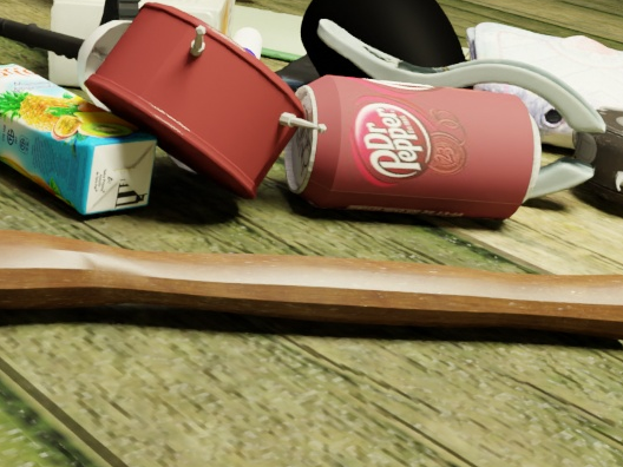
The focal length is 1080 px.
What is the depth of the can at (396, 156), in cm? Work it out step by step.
Opposite edges: (289, 140), (540, 166)
Physical size: about 12.2 cm
Size in the image = sqrt((540 - 289)^2 + (166 - 140)^2) = 252 px
Depth = focal length * physical size / size in the image = 1080 * 12.2 / 252 = 52.3 cm
